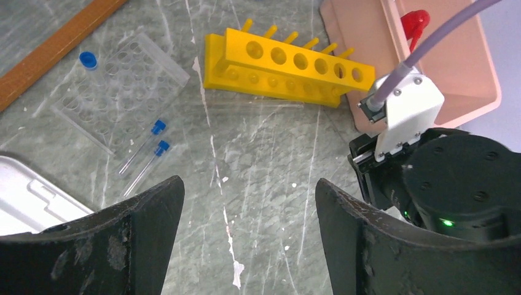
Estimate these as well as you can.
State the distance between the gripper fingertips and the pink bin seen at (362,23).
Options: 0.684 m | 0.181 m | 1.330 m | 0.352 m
0.352 m
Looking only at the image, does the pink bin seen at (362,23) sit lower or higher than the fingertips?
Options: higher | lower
higher
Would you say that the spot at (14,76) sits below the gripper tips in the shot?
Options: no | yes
no
